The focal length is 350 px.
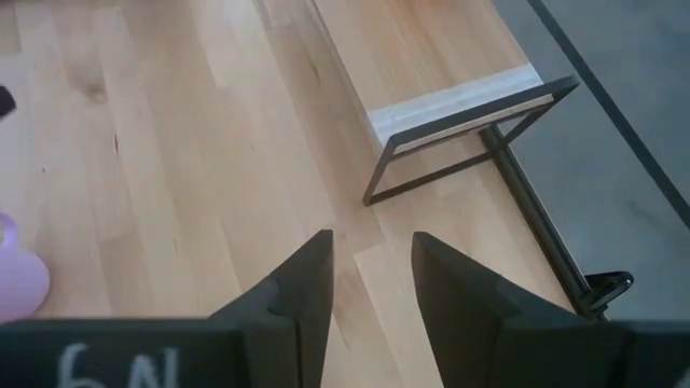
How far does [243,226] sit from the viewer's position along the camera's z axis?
43.1 cm

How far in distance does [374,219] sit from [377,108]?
0.543 ft

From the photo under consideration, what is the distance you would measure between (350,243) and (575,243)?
1.258 metres

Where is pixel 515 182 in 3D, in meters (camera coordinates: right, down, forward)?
(0.234, -0.015, 0.477)

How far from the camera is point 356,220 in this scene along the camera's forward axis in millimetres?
448

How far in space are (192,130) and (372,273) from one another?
300mm

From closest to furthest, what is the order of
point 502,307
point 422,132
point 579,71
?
point 502,307 < point 422,132 < point 579,71

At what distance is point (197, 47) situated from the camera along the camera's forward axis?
1.662 feet

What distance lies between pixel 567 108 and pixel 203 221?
65.16 inches

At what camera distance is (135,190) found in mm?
431

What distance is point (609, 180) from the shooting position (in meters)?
1.436

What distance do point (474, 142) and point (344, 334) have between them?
0.318 metres

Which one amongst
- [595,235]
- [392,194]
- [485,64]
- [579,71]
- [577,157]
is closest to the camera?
[485,64]

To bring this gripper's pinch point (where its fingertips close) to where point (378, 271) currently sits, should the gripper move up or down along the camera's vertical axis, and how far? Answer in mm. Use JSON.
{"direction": "down", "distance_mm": 77}

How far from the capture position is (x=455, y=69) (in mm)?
356

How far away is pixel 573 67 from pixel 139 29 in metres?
1.787

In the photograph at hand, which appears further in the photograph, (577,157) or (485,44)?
(577,157)

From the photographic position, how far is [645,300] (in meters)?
1.288

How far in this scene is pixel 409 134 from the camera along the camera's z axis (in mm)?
296

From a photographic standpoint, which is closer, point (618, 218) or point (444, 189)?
point (444, 189)

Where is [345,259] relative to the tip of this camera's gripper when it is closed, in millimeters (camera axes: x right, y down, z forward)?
(-10, 62, 322)

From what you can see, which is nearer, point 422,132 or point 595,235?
point 422,132

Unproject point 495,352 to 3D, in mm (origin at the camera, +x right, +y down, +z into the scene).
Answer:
(26, 28, 61)

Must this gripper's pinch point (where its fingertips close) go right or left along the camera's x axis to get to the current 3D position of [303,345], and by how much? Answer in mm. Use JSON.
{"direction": "left", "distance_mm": 18}

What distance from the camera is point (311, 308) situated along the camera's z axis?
0.064 metres

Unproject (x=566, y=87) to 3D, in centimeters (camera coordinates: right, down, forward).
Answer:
(21.2, -10.1, 33.1)

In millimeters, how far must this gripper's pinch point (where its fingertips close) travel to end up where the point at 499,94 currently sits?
308
